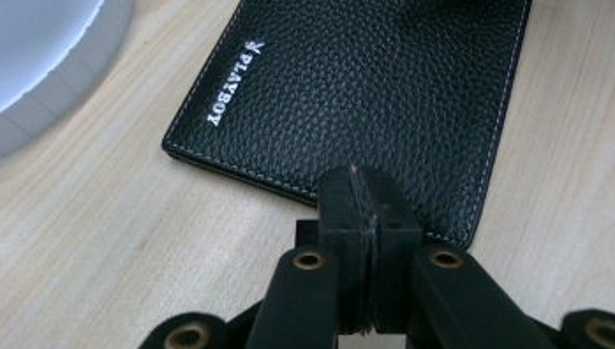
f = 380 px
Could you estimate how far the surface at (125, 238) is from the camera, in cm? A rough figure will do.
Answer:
~12 cm
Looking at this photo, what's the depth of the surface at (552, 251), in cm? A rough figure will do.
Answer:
~11 cm
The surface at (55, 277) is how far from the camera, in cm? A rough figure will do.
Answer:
~11 cm
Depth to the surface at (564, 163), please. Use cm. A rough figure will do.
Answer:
~12 cm
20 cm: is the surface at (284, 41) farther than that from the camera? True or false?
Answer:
False
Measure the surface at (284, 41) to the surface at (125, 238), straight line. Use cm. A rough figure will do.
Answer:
~8 cm
